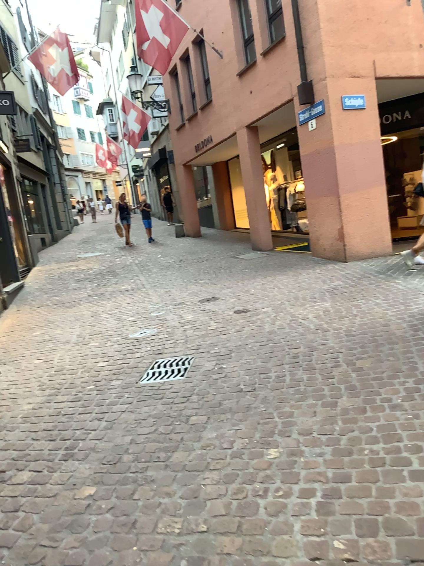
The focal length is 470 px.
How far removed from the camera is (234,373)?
11.5 feet

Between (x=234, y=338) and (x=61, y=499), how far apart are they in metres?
2.36

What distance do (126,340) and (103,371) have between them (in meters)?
0.84

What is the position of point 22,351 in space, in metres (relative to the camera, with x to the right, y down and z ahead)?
(-1.94, 0.77, 4.82)

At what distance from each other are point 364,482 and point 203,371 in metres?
1.79

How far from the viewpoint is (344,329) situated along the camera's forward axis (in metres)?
4.14

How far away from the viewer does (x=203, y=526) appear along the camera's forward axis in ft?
6.33

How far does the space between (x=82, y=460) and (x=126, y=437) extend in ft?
0.91

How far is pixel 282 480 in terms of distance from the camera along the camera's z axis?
2129 millimetres

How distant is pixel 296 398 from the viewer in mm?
2934

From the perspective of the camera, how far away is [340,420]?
2.57 metres

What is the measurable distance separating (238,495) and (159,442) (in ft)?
2.34

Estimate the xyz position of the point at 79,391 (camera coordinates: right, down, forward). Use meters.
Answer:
(-1.01, 0.88, 3.61)

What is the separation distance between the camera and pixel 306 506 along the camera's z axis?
1932mm

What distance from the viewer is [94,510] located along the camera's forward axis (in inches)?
84.9

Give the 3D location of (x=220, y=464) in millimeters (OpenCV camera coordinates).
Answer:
(49, 928, 2332)

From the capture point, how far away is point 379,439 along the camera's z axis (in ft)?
7.58
